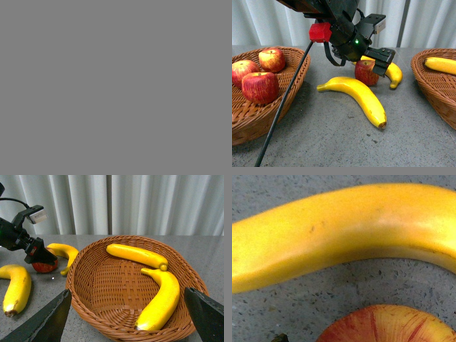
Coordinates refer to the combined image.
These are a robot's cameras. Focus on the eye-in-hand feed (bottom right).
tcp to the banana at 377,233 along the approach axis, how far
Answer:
about 4.2 cm
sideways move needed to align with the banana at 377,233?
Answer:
0.5 cm left
